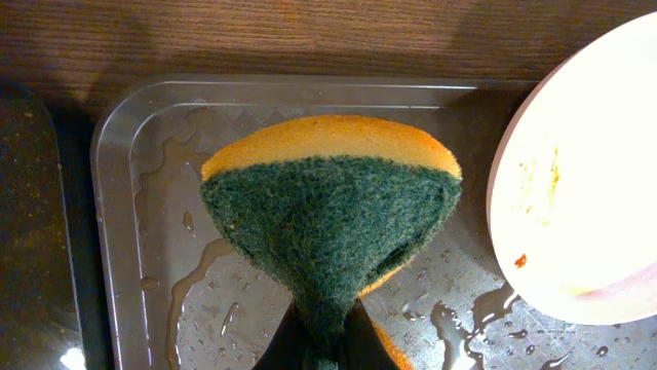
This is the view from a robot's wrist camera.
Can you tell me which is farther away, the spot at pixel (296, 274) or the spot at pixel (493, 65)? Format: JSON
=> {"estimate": "spot at pixel (493, 65)"}
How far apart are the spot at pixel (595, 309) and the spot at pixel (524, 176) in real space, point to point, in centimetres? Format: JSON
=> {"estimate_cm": 10.8}
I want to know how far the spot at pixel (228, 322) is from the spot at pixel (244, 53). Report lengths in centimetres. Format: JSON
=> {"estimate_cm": 16.7}
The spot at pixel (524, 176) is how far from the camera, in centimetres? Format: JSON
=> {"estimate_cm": 20.6}
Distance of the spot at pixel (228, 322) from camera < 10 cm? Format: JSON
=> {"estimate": false}
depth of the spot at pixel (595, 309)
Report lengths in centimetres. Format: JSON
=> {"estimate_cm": 22.2}
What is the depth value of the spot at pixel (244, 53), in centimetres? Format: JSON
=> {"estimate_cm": 19.1}
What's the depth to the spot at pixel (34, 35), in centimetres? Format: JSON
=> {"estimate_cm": 17.9}
